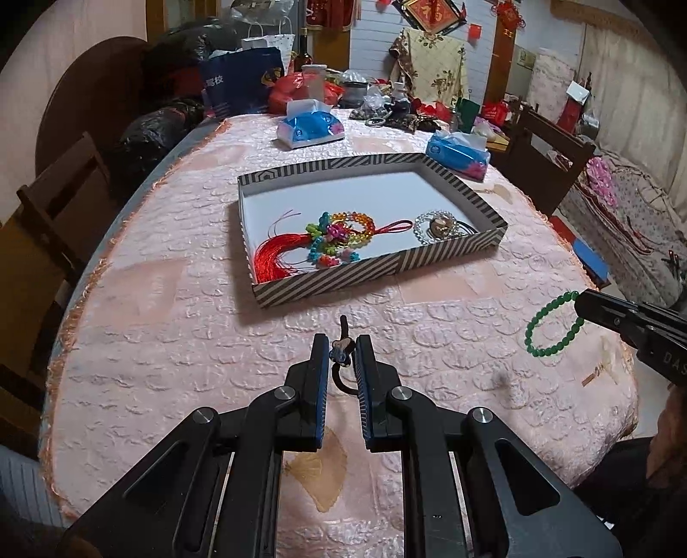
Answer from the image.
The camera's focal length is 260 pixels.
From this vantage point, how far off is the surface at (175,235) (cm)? Close to 32.3 cm.
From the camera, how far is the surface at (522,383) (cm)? Depth: 19.9 cm.
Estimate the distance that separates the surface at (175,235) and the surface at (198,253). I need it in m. It's about 0.068 m.
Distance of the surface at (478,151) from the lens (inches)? 17.0 in or so.
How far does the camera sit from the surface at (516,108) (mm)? The surface at (516,108) sits about 2174 mm away.
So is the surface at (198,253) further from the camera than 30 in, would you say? no
